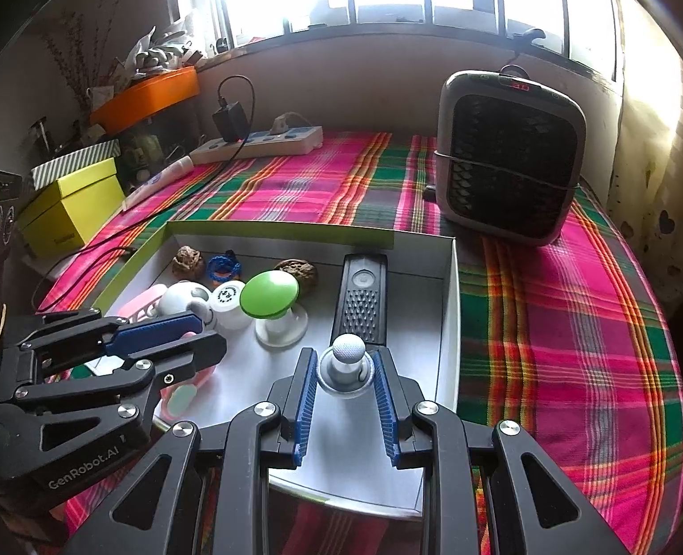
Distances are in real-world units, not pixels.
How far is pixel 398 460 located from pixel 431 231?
0.613 ft

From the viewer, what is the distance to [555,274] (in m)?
0.17

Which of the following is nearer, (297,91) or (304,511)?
(304,511)

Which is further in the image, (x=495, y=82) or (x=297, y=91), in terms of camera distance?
(x=297, y=91)

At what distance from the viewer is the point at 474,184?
0.590 feet

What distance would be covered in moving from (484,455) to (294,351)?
0.11m

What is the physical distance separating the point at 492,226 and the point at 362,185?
146 mm

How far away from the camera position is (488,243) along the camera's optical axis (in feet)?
0.65

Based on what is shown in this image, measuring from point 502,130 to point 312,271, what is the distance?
16.2cm

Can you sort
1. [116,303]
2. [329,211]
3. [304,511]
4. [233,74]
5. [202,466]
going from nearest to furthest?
[202,466]
[304,511]
[116,303]
[329,211]
[233,74]

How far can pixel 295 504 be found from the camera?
0.09m

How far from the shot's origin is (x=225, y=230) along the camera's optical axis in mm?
196

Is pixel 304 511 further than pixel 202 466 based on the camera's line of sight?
Yes

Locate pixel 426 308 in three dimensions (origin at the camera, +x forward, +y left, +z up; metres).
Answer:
(0.160, -0.051, -0.019)

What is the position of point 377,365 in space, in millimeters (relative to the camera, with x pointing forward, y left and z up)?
(106, -15, -35)

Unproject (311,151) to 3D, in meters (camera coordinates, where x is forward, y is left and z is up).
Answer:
(0.383, 0.045, 0.190)

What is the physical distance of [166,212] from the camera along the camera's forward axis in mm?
306

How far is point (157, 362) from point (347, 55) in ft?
1.79

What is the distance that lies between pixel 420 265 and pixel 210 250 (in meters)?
0.17

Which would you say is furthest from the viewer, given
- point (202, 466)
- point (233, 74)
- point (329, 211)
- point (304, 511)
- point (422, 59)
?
point (233, 74)

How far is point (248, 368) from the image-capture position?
143 mm

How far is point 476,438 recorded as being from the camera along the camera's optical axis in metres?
0.06

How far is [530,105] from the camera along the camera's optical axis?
0.12m
